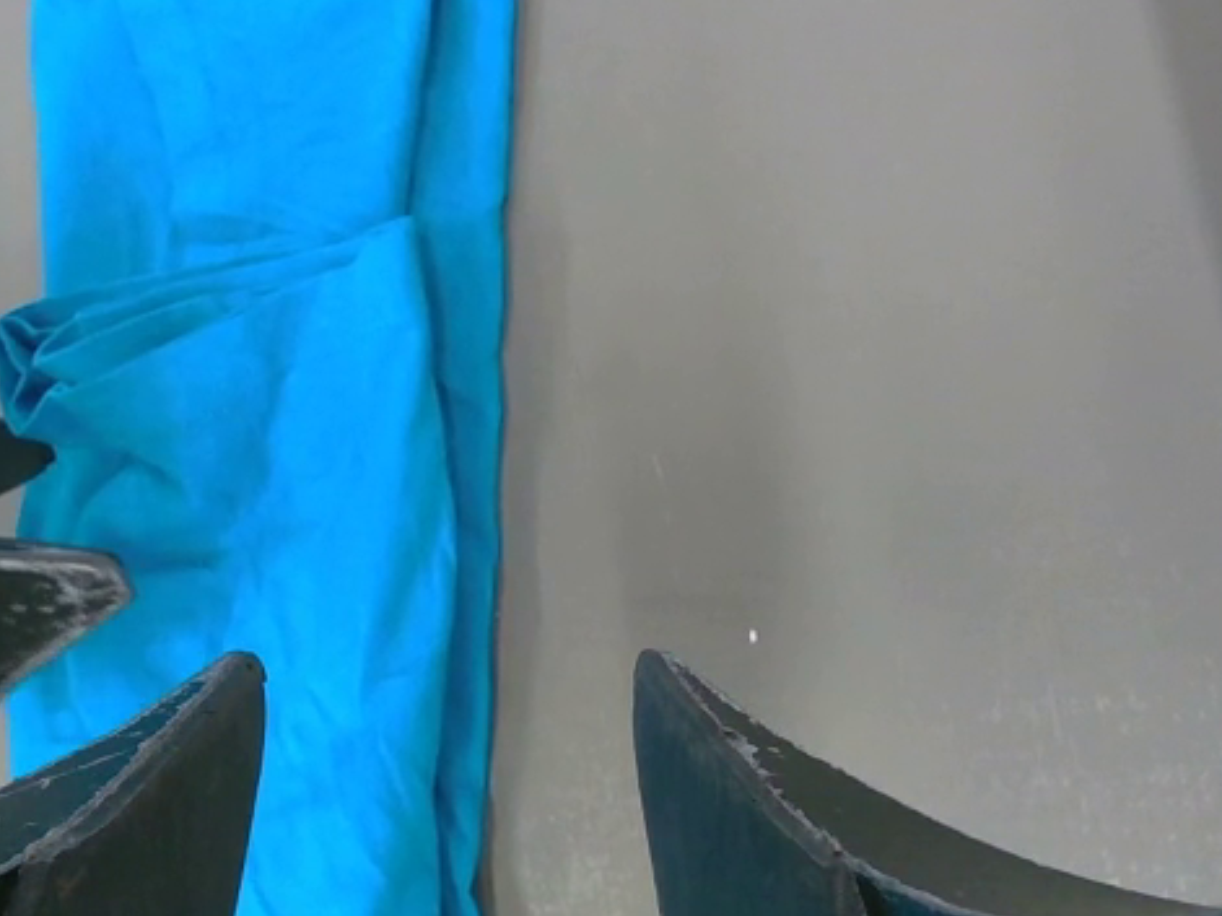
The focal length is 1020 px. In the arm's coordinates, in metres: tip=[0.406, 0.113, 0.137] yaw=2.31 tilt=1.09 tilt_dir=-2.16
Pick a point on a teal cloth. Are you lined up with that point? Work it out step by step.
Teal cloth: at (255, 369)
Where the gripper would land, going straight down: (653, 687)
Gap right in the picture ≈ -0.092 m
Gap up in the picture ≈ 0.082 m
Picture right, in the arm's axes = (cos(yaw), sin(yaw)) = (cos(2.31), sin(2.31)) = (-0.674, 0.739)
Picture up, in the arm's axes = (-sin(yaw), cos(yaw)) = (-0.739, -0.674)
Move = gap right * picture right + gap up * picture up = -0.092 * (-0.674, 0.739) + 0.082 * (-0.739, -0.674) = (0.001, -0.123) m
Target = tip + move = (0.406, 0.113) + (0.001, -0.123) = (0.407, -0.010) m
Length of the move = sqrt(0.001^2 + (-0.123)^2) = 0.123 m
Lined up (within 0.02 m)? 0.123 >= 0.02, so no
